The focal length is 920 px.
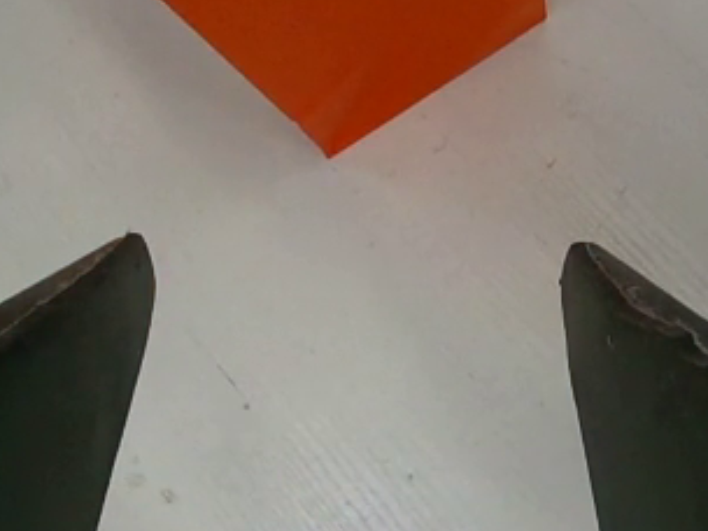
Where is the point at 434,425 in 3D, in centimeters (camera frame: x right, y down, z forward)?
(3.2, 6.2, 36.5)

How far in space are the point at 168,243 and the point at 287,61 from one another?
5.17 inches

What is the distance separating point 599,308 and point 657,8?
0.923 ft

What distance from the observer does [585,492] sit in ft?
1.145

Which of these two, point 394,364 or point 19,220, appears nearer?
point 394,364

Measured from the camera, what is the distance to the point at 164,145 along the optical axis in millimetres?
409

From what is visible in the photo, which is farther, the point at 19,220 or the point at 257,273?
the point at 19,220

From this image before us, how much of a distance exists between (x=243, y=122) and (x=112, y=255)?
27.2cm

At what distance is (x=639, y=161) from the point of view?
0.360 meters

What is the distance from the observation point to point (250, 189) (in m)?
0.397

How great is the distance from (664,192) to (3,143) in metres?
0.297

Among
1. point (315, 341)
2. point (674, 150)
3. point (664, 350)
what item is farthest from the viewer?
point (315, 341)

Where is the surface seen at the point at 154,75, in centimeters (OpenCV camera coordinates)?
(-9.1, -8.7, 41.5)

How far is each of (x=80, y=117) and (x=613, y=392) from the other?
0.351 metres

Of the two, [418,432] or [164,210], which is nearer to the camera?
[418,432]

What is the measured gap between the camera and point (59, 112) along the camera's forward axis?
424 millimetres

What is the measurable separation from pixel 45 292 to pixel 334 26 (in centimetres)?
19.6

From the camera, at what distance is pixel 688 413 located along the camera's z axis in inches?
3.53

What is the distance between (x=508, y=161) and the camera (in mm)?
372

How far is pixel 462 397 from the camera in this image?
0.364 meters

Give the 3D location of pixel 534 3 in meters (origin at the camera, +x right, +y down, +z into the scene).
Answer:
(0.073, -0.105, 0.356)

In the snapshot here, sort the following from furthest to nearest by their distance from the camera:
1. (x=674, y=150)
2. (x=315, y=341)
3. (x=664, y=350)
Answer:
(x=315, y=341), (x=674, y=150), (x=664, y=350)

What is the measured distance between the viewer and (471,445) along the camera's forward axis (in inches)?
14.21
